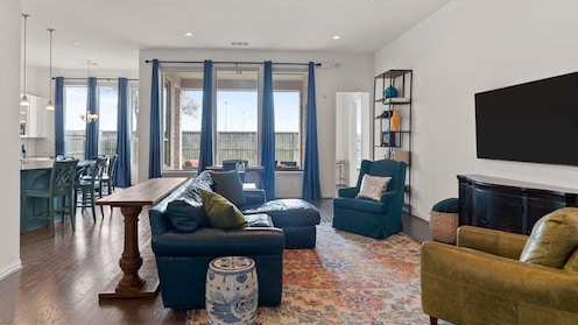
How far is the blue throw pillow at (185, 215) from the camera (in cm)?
245.9
